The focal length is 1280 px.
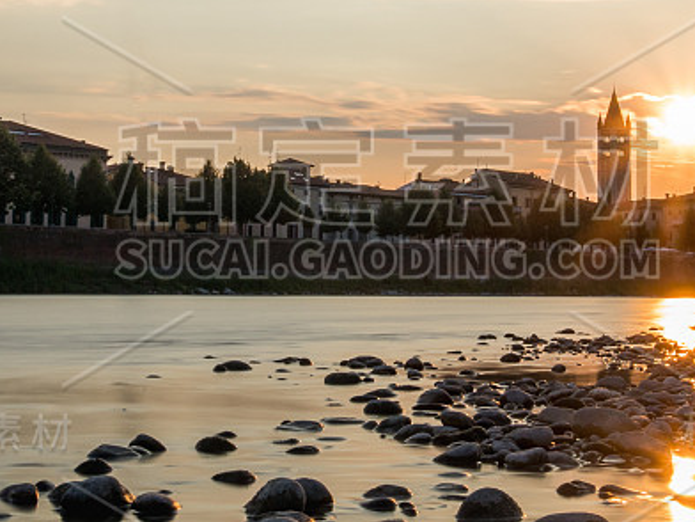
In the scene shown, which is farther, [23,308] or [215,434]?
[23,308]

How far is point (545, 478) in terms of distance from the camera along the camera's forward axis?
12.2 m

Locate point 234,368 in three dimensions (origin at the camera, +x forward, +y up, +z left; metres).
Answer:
(25.75, -2.14, 2.25)

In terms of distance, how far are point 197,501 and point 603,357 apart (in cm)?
2004

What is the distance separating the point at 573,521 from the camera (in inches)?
387

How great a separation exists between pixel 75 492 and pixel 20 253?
228 ft

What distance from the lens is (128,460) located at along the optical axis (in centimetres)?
1329

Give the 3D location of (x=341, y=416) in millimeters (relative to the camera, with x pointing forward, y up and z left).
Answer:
(17300, -2082, 80)

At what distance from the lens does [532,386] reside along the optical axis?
2096 cm

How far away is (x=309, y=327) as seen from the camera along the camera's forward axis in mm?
44493

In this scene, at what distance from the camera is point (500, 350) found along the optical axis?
106 feet

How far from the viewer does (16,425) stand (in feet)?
54.2

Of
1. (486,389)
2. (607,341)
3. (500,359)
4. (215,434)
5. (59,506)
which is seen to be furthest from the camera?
(607,341)

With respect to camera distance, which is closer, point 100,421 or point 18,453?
point 18,453

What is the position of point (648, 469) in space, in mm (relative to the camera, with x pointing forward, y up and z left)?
(12633, -2053, -2966)

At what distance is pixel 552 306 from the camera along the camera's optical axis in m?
75.0

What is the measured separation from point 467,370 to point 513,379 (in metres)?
2.56

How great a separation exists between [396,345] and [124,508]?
24.7m

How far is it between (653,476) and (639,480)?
27 centimetres

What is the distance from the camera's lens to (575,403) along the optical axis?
56.9 ft

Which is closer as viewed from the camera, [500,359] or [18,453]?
[18,453]

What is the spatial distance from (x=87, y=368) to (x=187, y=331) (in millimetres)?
14519

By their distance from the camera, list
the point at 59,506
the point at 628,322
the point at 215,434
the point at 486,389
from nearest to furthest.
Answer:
the point at 59,506 → the point at 215,434 → the point at 486,389 → the point at 628,322
